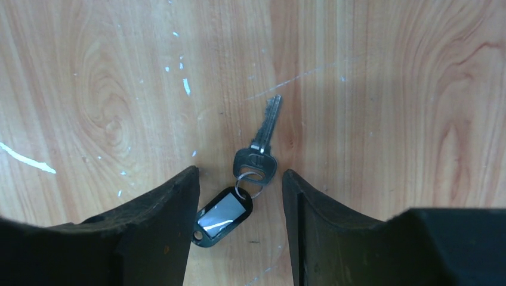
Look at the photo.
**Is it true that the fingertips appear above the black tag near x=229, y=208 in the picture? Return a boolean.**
True

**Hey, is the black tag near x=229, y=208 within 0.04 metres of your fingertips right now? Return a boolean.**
True

